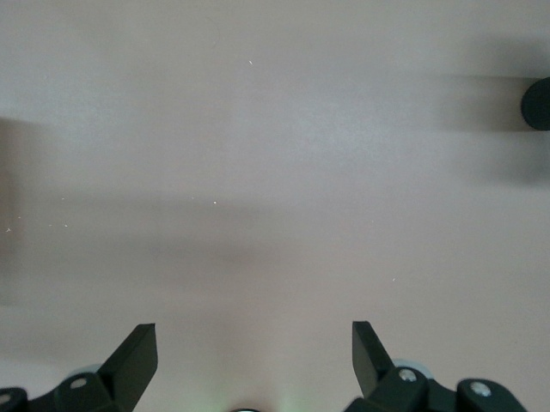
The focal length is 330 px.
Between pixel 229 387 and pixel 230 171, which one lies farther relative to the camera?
pixel 229 387

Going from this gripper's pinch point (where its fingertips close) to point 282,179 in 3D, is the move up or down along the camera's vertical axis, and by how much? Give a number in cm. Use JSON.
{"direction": "up", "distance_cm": 11.4}

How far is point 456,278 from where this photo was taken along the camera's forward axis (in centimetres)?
66.9

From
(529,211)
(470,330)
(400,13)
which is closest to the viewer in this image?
(400,13)

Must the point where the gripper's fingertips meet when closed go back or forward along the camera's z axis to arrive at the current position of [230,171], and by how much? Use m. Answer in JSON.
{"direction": "forward", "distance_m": 0.489}

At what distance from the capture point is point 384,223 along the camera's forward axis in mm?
658

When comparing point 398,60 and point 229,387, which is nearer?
point 398,60

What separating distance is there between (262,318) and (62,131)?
21.73 inches

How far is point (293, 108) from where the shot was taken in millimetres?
629

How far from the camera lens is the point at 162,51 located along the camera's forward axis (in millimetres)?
621

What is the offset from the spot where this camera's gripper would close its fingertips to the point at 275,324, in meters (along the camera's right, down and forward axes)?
(0.007, 0.187, 0.536)

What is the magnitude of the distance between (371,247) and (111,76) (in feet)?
1.991

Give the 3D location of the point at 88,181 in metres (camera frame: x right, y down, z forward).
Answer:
(-0.381, -0.052, 0.666)

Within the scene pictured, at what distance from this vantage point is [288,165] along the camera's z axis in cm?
64.6

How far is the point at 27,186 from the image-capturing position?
26.48 inches

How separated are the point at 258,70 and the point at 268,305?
0.466 m

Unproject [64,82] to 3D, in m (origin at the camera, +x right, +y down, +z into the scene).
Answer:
(-0.412, -0.241, 0.637)

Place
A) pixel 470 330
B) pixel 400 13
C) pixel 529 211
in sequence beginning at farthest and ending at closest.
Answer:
pixel 470 330
pixel 529 211
pixel 400 13

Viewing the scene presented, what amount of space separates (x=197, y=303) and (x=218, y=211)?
0.204 meters

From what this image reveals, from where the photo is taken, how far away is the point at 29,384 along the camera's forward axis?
0.746 meters

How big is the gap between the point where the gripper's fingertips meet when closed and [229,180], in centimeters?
51.1

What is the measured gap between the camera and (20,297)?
71.3 cm

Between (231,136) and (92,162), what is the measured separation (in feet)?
0.938

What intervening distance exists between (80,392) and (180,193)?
58.6 cm

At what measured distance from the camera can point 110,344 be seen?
0.723m

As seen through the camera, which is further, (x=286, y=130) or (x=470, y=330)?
(x=470, y=330)

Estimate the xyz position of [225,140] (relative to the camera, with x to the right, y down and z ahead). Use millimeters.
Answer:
(-100, -130, 643)
